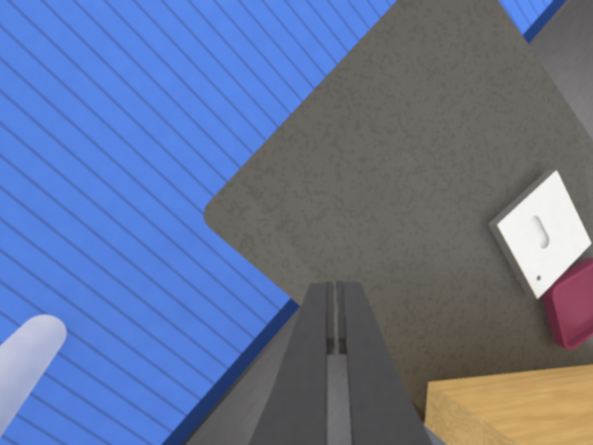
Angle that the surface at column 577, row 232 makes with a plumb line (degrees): 90
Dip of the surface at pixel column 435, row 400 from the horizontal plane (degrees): 90
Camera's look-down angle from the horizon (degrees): 72
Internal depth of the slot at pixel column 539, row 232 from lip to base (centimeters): 0.3
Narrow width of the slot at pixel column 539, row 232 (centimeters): 1.3
